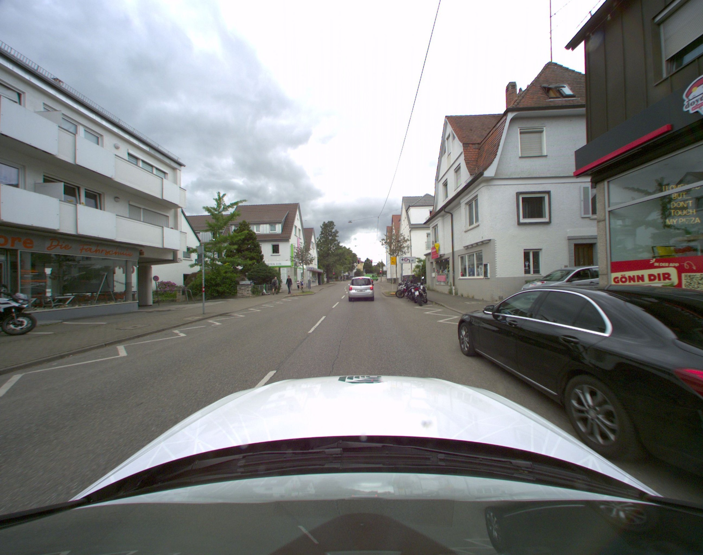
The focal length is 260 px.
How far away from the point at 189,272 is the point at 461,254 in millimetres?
28532

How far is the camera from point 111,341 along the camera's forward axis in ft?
23.6

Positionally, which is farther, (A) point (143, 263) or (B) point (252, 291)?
(B) point (252, 291)

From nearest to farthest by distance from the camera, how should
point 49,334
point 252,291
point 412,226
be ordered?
point 49,334, point 252,291, point 412,226

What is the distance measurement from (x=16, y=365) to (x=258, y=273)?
21542 mm

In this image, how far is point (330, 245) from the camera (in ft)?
244

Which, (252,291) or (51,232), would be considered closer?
(51,232)

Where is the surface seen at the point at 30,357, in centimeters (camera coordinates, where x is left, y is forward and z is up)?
(695, 561, -171)

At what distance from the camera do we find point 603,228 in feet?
23.0

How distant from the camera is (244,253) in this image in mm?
27701

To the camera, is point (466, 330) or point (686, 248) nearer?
point (466, 330)

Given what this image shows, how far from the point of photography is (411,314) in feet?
35.3

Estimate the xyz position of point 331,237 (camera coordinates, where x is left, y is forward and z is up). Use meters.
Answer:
(7.45, 78.65, 11.43)

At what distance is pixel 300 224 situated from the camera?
40926 mm

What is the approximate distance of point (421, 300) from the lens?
13.7 m

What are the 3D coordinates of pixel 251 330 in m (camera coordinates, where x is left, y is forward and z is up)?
(3.25, 8.12, -1.66)

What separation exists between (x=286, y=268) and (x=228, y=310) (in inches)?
827

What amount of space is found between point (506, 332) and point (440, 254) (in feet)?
57.8

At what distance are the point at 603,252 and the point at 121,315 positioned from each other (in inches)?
704

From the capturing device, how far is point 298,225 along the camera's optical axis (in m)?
39.8

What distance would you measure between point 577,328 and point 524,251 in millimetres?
12216

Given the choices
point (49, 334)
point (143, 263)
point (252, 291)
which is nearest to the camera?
point (49, 334)

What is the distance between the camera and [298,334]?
7181 mm
